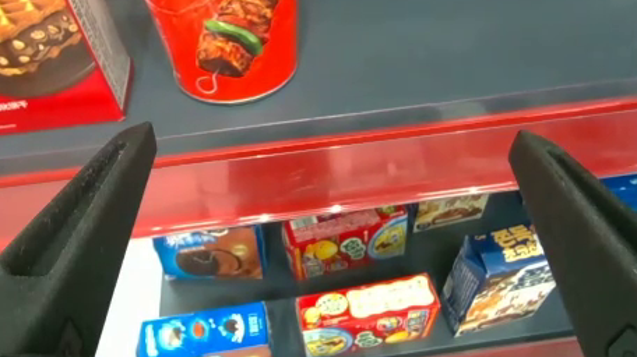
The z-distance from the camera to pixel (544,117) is twenty-one centimetres.
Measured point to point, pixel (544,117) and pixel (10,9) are twenty-three centimetres apart.
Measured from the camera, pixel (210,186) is twenty-one centimetres away.
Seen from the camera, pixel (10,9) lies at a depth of sixteen centimetres.
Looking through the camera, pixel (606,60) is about twenty-three centimetres away.
